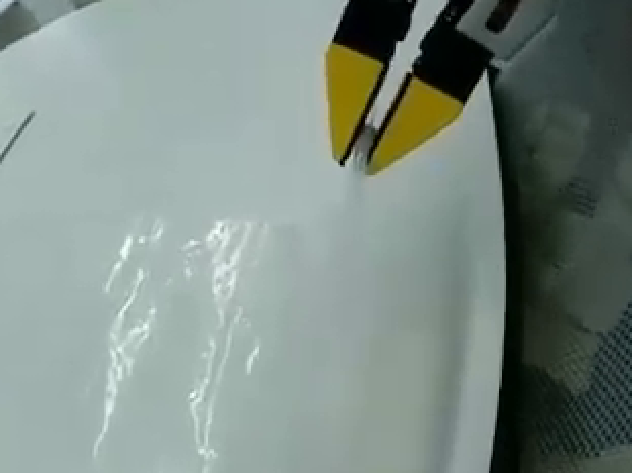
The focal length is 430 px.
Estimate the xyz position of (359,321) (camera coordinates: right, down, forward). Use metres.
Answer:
(0.024, 0.046, 0.234)

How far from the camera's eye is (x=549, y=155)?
24.5cm

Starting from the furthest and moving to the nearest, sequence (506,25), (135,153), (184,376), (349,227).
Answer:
(135,153) > (349,227) > (184,376) > (506,25)

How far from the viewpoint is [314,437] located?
0.657ft

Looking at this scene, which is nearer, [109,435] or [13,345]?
[109,435]

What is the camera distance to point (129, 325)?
26.7 cm

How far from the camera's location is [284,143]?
33.5 centimetres

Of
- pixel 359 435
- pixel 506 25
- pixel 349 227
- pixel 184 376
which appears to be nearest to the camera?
pixel 506 25

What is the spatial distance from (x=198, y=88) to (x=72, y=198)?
0.560 ft

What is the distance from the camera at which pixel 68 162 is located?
417 mm

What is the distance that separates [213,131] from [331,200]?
5.75 inches

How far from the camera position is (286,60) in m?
0.415

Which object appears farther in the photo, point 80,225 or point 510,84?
point 80,225

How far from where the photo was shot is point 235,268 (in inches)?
10.78

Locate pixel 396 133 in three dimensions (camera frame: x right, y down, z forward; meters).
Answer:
(0.033, -0.042, 0.169)

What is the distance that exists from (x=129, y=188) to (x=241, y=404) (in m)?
0.228

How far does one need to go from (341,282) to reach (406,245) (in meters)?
0.045

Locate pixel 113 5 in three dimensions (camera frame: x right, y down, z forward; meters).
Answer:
(-0.431, -0.543, 0.792)

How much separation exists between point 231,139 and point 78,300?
0.181 m

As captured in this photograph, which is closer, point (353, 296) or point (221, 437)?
point (221, 437)

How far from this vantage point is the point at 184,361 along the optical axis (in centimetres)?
24.2

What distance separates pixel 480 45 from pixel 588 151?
121 millimetres

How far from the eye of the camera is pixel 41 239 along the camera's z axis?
352 mm
